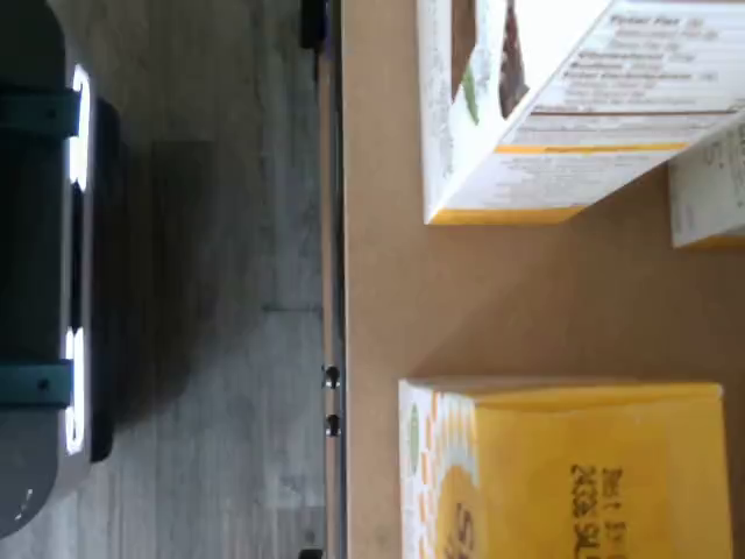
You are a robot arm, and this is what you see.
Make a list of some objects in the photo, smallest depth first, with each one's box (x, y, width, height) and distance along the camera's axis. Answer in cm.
1. yellow box: [399, 381, 333, 178], 12.0 cm
2. white box: [418, 0, 327, 224], 14.0 cm
3. white box: [669, 123, 76, 125], 24.3 cm

